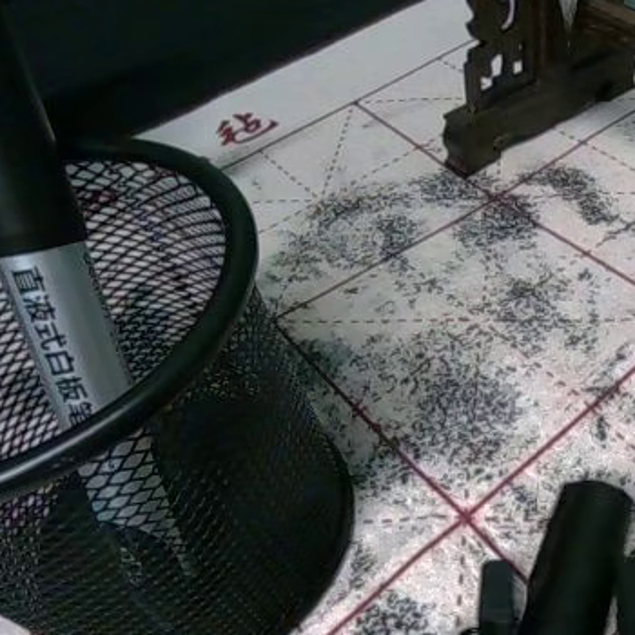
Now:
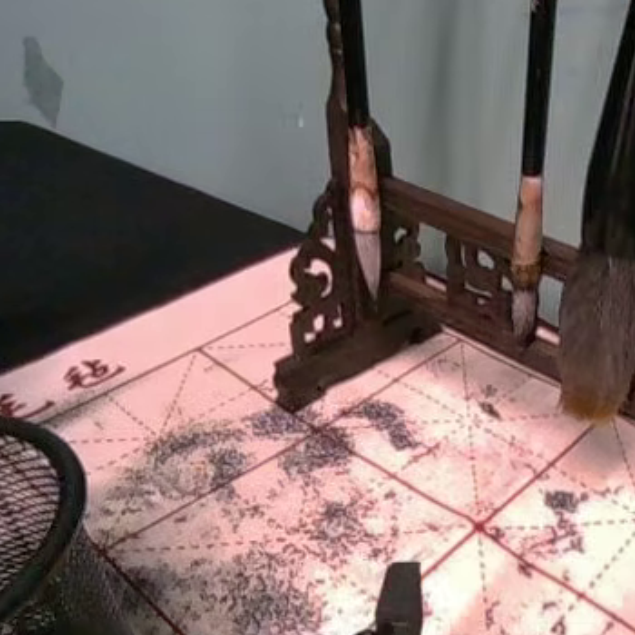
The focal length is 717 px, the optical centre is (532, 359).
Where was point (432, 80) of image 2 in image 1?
out of view
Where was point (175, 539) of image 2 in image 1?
[347, 312]
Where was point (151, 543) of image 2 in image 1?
[322, 315]
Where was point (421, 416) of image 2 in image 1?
[616, 186]
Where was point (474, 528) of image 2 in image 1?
out of view
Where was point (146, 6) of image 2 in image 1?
out of view
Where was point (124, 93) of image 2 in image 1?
out of view
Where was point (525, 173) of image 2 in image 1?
out of view
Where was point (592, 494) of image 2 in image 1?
out of view
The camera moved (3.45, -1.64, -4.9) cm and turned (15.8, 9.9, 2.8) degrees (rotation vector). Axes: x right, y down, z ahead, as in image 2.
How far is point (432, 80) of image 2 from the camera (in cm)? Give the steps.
Match in image 1: out of view, so can't triangulate
Depth by eye ≈ 39.6 cm
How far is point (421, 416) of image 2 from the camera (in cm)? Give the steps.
Match in image 1: (616, 186)
Lens distortion: small
Without the rotation = (616, 186) rotated by (-15.8, -9.9, -2.8) degrees = (487, 387)
Disparity in x = 487 - 421 = 66 px
Pixels from centre = 487 - 532 = -45 px
Depth = (focal length × move right - pixels from centre × move ahead) / disparity = (717 × 3.45 - (-45) × (-4.9)) / 66 = (2473.65 - 220.5) / 66 = 2253.15 / 66 = 34.1 cm
